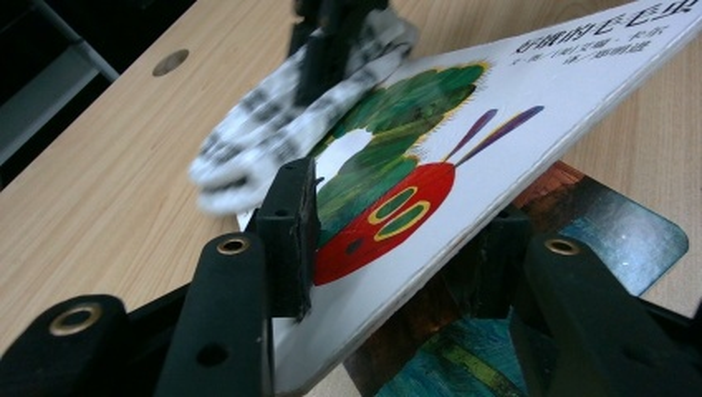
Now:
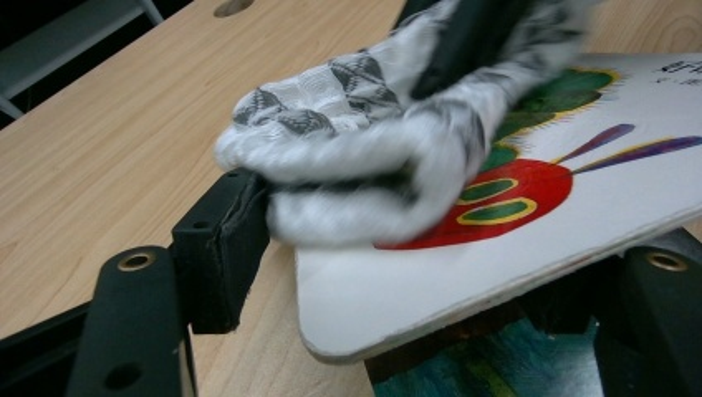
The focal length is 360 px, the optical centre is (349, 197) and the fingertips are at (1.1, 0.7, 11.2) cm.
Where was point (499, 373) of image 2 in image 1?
[472, 352]
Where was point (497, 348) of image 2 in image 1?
[465, 330]
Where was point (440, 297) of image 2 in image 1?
[361, 312]
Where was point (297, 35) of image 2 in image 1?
[232, 81]
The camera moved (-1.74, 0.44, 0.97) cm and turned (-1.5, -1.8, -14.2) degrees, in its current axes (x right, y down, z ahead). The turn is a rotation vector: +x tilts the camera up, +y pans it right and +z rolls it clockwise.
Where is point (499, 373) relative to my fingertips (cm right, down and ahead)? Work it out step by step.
Same point in image 1: (472, 352)
Lens distortion: small
Without the rotation = (472, 352) rotated by (1.5, 1.8, 14.2) degrees = (442, 369)
Parallax in x = 442 - 499 = -57 px
Pixels from centre = 442 - 349 = 93 px
Depth = (focal length * move right - pixels from centre * move ahead) / parallax = (360 * (-1.74) - 93 * 0.97) / (-57) = (-626.4 - 90.21) / (-57) = -716.61 / (-57) = 12.6 cm
Right of the camera = (x - centre x) * depth / focal length = (499 - 349) * 12.6 / 360 = 5.2 cm
Down from the camera = (y - centre y) * depth / focal length = (373 - 197) * 12.6 / 360 = 6.2 cm
From the fingertips = (right, down, depth) - fingertips = (5.2, 6.2, 12.6) - (1.1, 0.7, 11.2) = (4.1, 5.5, 1.4) cm
Would the fingertips close on that exact spot? no
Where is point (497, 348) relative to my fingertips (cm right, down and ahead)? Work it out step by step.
Same point in image 1: (465, 330)
Lens distortion: small
Without the rotation = (465, 330) rotated by (1.5, 1.8, 14.2) degrees = (441, 346)
Parallax in x = 441 - 497 = -56 px
Pixels from centre = 441 - 349 = 92 px
Depth = (focal length * move right - pixels from centre * move ahead) / parallax = (360 * (-1.74) - 92 * 0.97) / (-56) = (-626.4 - 89.24) / (-56) = -715.64 / (-56) = 12.8 cm
Right of the camera = (x - centre x) * depth / focal length = (497 - 349) * 12.8 / 360 = 5.3 cm
Down from the camera = (y - centre y) * depth / focal length = (348 - 197) * 12.8 / 360 = 5.4 cm
From the fingertips = (right, down, depth) - fingertips = (5.3, 5.4, 12.8) - (1.1, 0.7, 11.2) = (4.2, 4.7, 1.6) cm
Would the fingertips close on that exact spot? no
